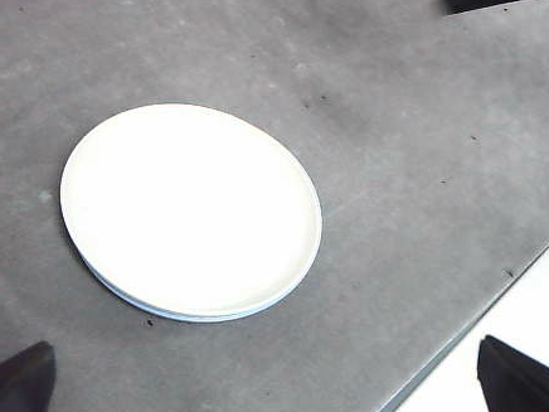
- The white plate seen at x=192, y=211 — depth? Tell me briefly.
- Depth: 18.6 inches.
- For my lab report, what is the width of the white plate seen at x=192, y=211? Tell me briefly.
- Close to 8.3 inches.
